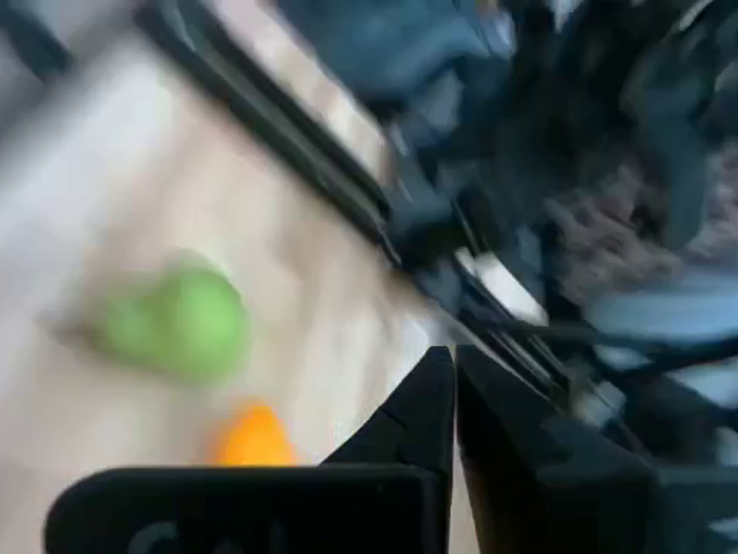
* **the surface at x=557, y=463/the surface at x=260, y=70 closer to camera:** The surface at x=557, y=463
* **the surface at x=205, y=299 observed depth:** 30.1 cm
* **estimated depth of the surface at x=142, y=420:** 30.8 cm
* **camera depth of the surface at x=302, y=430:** 39.3 cm
